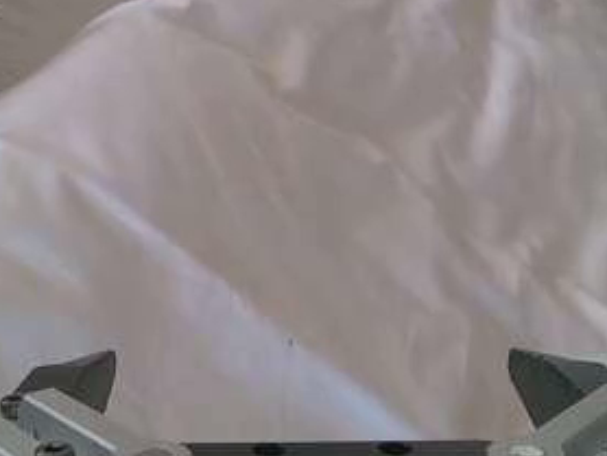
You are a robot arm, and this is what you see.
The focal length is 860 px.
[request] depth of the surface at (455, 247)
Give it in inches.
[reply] 19.5 in
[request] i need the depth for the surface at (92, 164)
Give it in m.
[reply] 0.343 m
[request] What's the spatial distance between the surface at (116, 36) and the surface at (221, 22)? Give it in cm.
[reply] 10.1 cm
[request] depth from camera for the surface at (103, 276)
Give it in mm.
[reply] 309 mm
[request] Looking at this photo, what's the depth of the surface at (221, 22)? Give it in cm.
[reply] 54.0 cm
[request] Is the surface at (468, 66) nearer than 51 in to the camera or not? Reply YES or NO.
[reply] YES
